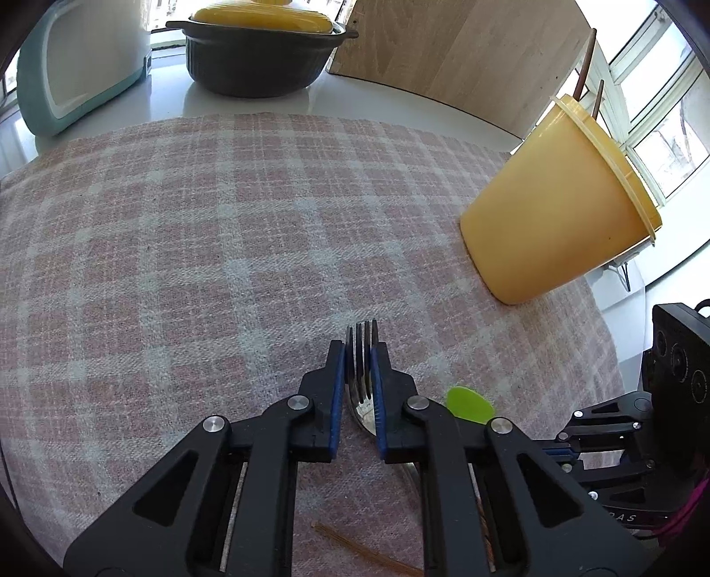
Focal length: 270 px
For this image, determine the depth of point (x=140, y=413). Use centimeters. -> Around 8.1 centimeters.
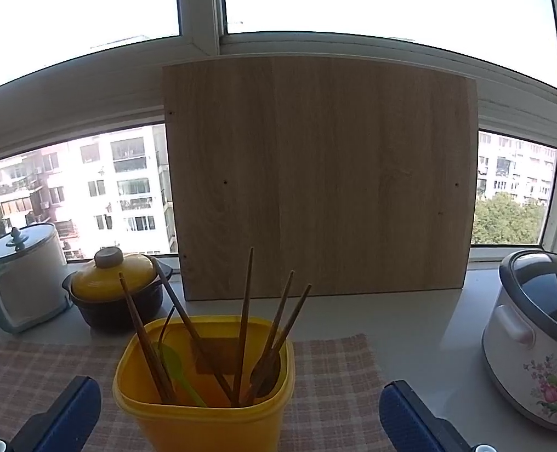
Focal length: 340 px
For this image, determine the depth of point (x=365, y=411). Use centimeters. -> Around 35.1 centimeters.
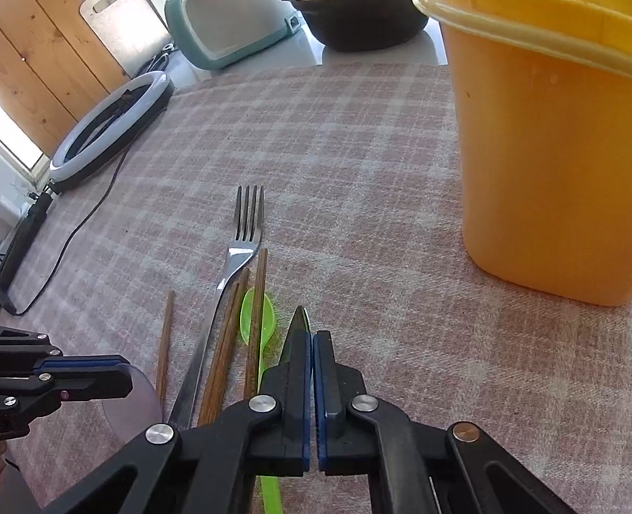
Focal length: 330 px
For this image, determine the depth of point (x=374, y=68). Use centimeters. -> Around 28.7 centimeters.
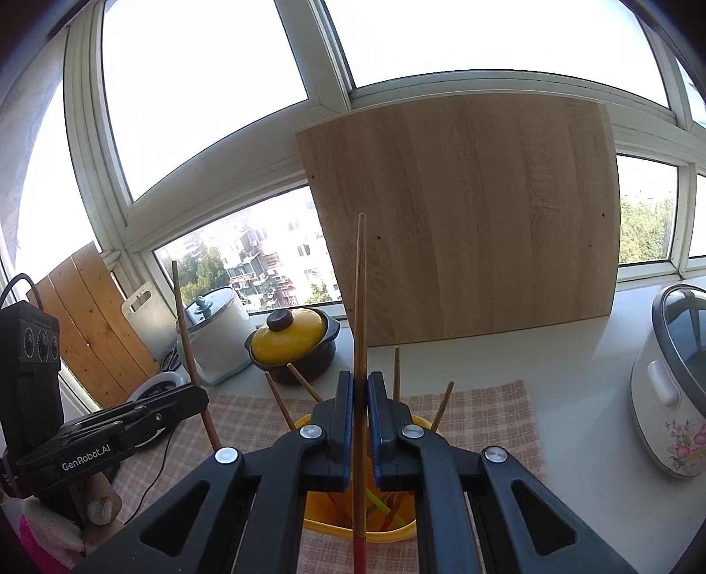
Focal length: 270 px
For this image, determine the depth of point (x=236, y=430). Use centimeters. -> Around 42.5 centimeters.
